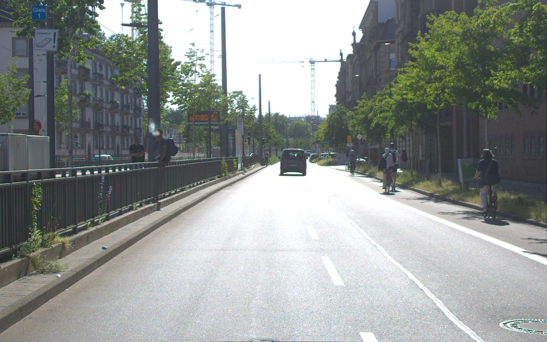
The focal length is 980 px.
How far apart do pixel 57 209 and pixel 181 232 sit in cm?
609

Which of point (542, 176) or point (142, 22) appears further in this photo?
point (542, 176)

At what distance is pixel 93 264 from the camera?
1233 centimetres

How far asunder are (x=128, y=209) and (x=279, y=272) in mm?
6276

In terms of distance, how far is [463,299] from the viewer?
10571 millimetres

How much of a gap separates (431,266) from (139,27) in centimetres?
1527

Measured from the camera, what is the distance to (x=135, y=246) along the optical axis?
598 inches

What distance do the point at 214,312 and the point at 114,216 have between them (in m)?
7.39

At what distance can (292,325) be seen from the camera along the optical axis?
8886mm

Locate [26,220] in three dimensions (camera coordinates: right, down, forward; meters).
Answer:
(-2.79, 0.59, 11.10)

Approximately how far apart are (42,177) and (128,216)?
6.48m

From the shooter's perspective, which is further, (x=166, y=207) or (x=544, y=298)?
(x=166, y=207)

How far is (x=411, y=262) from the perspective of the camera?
46.5ft

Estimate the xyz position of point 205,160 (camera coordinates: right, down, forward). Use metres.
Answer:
(-2.39, -0.26, 35.06)

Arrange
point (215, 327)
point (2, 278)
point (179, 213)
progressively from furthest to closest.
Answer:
point (179, 213)
point (2, 278)
point (215, 327)

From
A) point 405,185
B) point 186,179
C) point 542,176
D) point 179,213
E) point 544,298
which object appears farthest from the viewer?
point 405,185

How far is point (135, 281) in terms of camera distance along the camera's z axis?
1163cm

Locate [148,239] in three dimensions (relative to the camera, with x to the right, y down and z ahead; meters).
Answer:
(-2.10, 1.22, 16.73)

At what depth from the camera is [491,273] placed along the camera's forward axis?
12.9 meters

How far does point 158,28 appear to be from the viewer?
26530 mm

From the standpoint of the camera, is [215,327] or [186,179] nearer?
[215,327]

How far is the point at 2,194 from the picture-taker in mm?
10150

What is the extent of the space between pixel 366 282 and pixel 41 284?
3.88 meters
